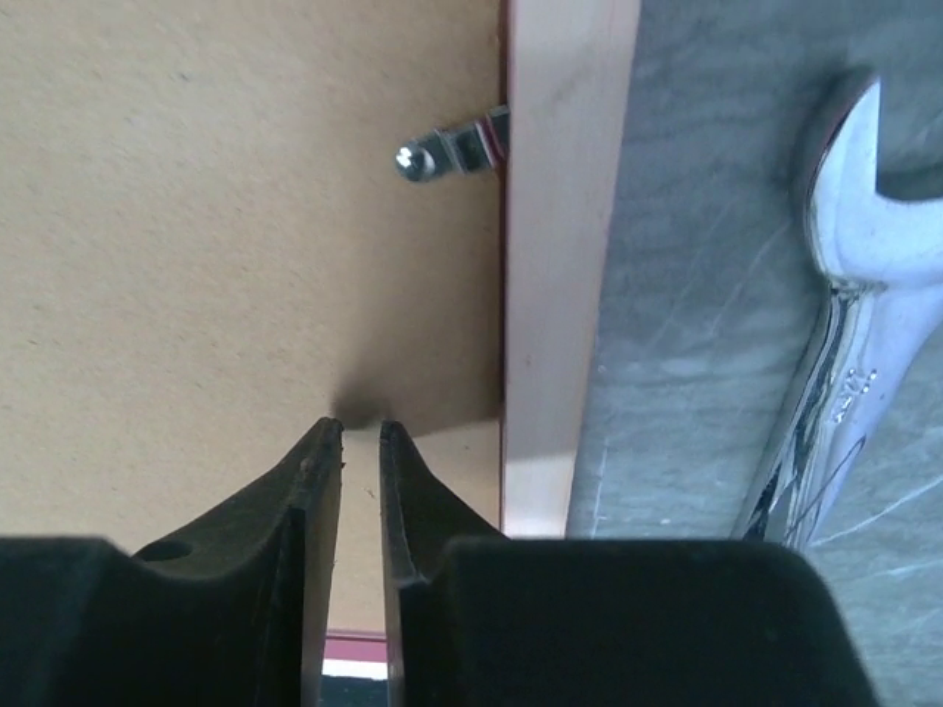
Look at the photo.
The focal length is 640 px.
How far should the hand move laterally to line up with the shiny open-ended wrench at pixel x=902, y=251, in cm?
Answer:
9.5cm right.
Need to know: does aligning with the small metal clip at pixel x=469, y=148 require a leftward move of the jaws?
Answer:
No.
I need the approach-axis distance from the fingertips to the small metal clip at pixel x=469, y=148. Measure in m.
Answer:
0.008m.
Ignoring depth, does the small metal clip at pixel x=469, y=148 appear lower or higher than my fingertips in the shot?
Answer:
Higher.
